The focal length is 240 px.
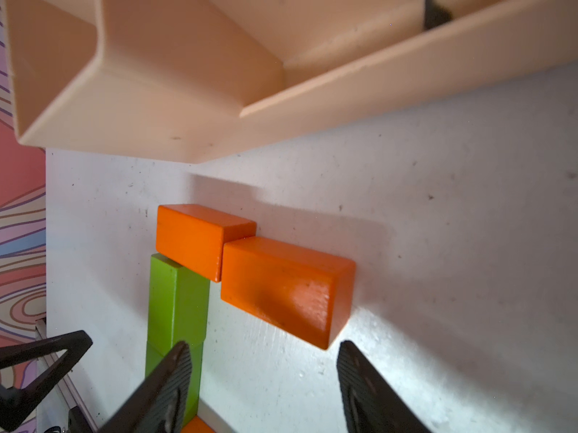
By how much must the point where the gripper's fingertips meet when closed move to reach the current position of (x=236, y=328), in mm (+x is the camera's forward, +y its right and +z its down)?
(67, -28, 20)

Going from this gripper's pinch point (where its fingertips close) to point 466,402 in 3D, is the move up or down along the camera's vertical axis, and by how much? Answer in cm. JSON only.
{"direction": "down", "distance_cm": 1.8}

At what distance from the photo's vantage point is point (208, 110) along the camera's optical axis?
82 millimetres

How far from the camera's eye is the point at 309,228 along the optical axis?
0.130m

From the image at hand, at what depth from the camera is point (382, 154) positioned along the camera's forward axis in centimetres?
11.0

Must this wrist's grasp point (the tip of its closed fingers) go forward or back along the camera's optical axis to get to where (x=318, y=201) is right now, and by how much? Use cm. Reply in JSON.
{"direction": "forward", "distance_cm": 3.1}

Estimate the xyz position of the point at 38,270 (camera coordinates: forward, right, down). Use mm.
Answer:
(414, -472, 95)

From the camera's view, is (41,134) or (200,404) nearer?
(41,134)

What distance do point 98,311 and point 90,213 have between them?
0.112 meters

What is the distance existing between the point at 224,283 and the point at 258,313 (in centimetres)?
2.4

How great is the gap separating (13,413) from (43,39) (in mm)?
238

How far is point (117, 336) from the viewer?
251 mm

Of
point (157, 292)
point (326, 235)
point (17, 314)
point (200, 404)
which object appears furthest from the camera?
point (17, 314)

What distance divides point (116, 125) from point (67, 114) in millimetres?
14

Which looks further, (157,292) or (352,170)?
(157,292)

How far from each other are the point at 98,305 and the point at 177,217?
229mm

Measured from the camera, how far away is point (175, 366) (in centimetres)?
7.7

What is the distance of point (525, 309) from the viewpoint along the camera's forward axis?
92 mm

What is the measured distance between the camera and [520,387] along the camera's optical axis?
9.4 cm

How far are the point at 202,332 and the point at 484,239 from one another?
6.78 inches

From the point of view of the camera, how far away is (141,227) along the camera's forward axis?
0.215 m

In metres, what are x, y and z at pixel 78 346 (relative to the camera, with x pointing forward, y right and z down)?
(0.178, -0.168, 0.097)

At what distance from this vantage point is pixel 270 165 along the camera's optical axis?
13.9 centimetres

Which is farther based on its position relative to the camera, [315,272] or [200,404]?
[200,404]

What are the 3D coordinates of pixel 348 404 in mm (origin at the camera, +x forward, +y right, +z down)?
(87, 20, 61)

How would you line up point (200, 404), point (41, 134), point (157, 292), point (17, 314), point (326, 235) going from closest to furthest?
point (41, 134) < point (326, 235) < point (157, 292) < point (200, 404) < point (17, 314)

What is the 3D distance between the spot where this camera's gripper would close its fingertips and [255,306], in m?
0.024
